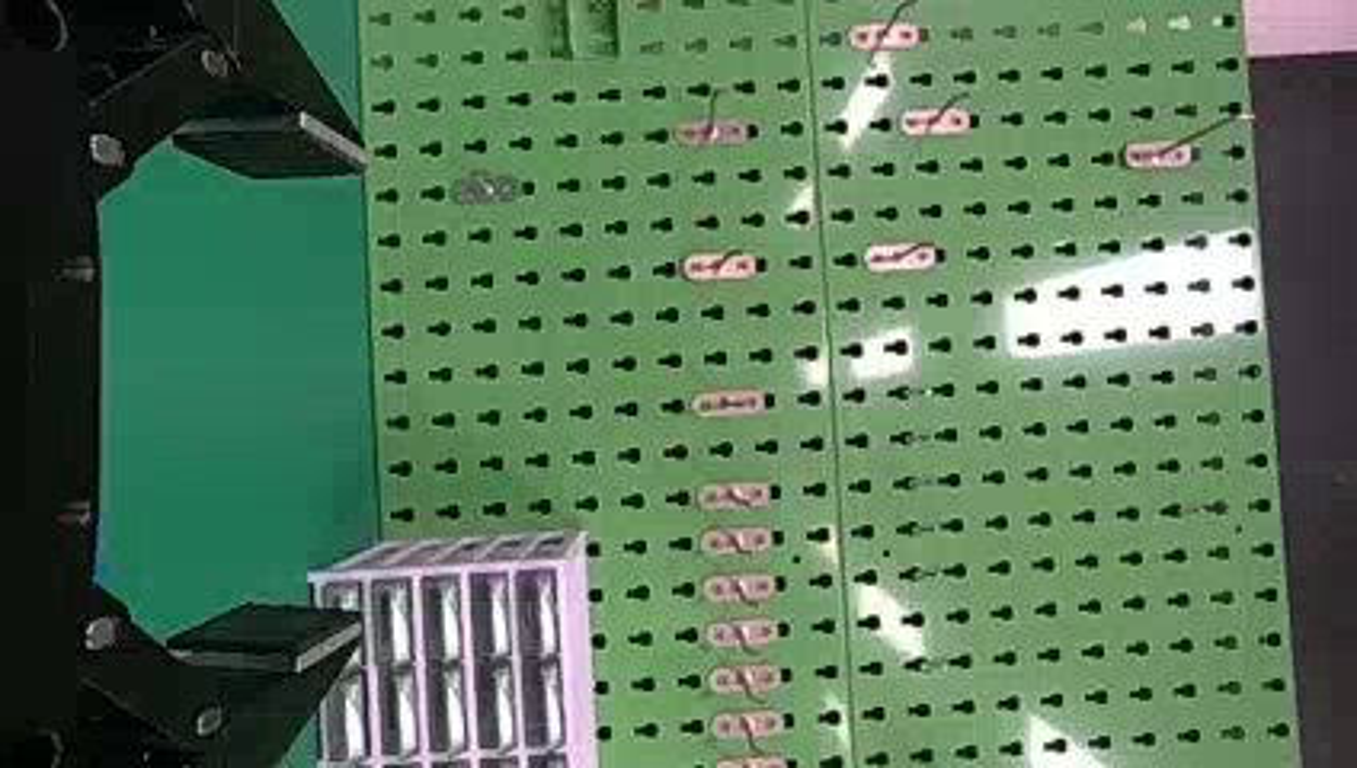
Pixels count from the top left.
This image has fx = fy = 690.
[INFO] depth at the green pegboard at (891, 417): 76 cm
